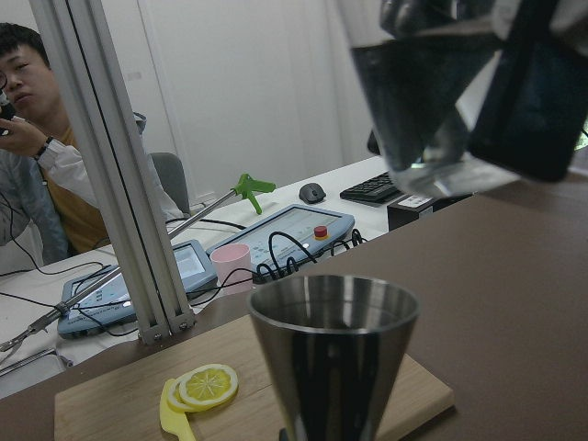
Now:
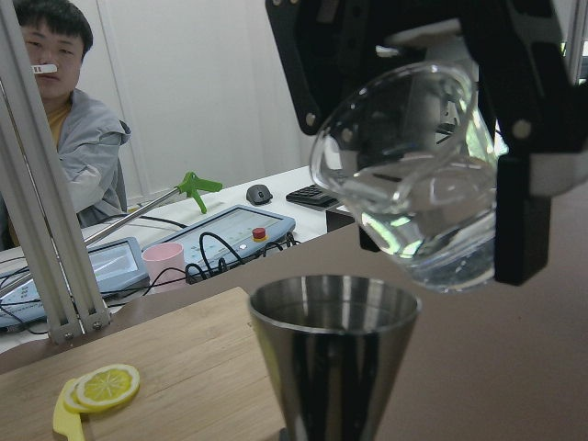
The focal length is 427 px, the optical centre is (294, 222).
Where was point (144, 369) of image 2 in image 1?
[239, 369]
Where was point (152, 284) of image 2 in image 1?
[221, 285]
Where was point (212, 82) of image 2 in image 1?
[253, 84]
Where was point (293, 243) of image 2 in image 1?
[359, 240]
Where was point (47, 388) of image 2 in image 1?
[147, 388]
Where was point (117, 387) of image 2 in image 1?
[217, 386]
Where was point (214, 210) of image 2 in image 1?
[270, 211]
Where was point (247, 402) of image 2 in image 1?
hidden
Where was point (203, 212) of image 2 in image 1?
[258, 213]
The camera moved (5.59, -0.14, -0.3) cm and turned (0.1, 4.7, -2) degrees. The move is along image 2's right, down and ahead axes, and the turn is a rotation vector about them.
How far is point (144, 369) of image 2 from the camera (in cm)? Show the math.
Match in image 1: (239, 369)
Lens distortion: small
Corrected for the turn = (239, 369) rotated by (-0.1, -4.7, 2) degrees = (198, 369)
Parallax in x = 198 - 144 = 54 px
Pixels from centre = 198 - 294 = -96 px
Depth = (focal length * move right - pixels from centre * move ahead) / parallax = (427 * 5.59 - (-96) * (-0.3)) / 54 = (2386.93 - 28.8) / 54 = 2358.13 / 54 = 43.7 cm
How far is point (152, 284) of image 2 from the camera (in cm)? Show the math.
Match in image 1: (221, 285)
Lens distortion: small
Corrected for the turn = (221, 285) rotated by (-0.1, -4.7, 2) degrees = (182, 284)
Parallax in x = 182 - 152 = 30 px
Pixels from centre = 182 - 294 = -112 px
Depth = (focal length * move right - pixels from centre * move ahead) / parallax = (427 * 5.59 - (-112) * (-0.3)) / 30 = (2386.93 - 33.6) / 30 = 2353.33 / 30 = 78.4 cm
